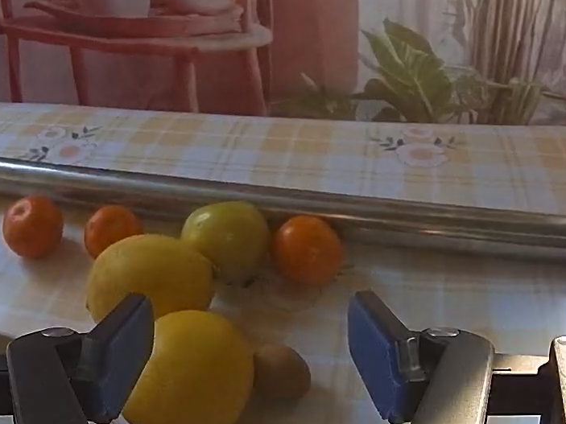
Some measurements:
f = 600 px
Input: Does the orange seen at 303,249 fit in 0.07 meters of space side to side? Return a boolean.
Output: true
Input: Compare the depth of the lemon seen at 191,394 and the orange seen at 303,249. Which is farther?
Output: the orange
